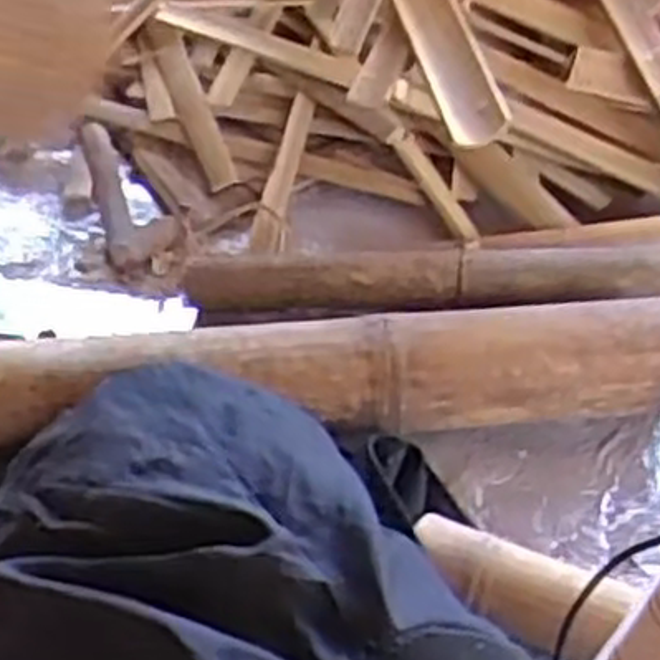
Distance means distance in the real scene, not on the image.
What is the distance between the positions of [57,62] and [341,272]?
2.066 ft

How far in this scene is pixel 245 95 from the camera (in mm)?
1163

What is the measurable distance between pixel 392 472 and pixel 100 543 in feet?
0.809

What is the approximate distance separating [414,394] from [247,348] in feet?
0.412

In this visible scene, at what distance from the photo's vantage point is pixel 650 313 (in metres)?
0.860

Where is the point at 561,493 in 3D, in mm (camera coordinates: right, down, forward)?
(169, 120, 848)

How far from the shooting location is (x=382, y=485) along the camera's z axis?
31.46 inches

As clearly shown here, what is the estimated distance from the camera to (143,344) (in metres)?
0.862

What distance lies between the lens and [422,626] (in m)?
0.611

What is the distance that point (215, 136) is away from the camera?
1137mm

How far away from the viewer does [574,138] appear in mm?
1073

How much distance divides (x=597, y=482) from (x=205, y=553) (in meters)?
0.359

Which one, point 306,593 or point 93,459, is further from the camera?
point 93,459

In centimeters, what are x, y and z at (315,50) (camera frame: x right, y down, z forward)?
(-1.4, -26.7, 112.2)

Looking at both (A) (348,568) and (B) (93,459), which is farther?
(B) (93,459)

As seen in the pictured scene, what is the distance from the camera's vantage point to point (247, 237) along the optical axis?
3.489 feet

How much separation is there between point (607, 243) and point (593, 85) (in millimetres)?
192

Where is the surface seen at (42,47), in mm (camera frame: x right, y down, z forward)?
(-83, -82, 340)

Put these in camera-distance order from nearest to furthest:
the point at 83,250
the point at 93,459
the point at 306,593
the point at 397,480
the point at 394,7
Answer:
the point at 306,593 → the point at 93,459 → the point at 397,480 → the point at 394,7 → the point at 83,250

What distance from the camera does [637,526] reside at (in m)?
0.824

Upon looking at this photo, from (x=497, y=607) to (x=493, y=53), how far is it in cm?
57.1

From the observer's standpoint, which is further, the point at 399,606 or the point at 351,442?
the point at 351,442

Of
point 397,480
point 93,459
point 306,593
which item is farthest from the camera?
point 397,480
